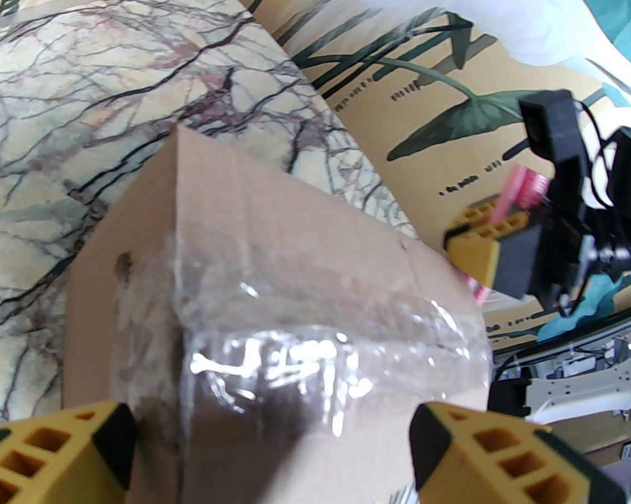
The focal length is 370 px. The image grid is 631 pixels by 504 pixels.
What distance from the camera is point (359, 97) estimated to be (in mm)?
586

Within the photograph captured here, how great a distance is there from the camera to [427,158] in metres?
0.609

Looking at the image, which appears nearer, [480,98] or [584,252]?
[584,252]

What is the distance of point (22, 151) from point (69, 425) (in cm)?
23.4

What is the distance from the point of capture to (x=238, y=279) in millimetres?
102

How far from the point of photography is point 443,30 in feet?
1.523

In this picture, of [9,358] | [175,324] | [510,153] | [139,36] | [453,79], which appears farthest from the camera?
[510,153]

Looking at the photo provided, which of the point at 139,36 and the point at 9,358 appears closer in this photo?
the point at 9,358

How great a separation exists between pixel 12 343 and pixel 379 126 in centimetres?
60.0

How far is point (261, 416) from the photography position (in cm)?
9.5

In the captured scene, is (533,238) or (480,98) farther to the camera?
(480,98)

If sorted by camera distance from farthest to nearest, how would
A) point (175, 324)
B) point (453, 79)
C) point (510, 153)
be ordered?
point (510, 153) → point (453, 79) → point (175, 324)

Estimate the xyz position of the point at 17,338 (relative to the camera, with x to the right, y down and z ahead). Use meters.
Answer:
(-0.181, 0.056, 0.166)

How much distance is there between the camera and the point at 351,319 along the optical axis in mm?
130

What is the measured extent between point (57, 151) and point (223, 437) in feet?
0.821

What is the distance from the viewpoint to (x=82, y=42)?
256 mm

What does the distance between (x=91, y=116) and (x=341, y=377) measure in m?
0.280

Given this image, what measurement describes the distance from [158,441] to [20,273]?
181mm

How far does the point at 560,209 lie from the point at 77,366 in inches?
12.58

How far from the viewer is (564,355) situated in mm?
688

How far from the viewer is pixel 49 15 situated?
0.228m

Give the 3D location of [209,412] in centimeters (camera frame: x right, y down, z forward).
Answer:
(-2.6, 4.1, 8.4)

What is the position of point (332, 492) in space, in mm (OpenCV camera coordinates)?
(9, 85, 110)
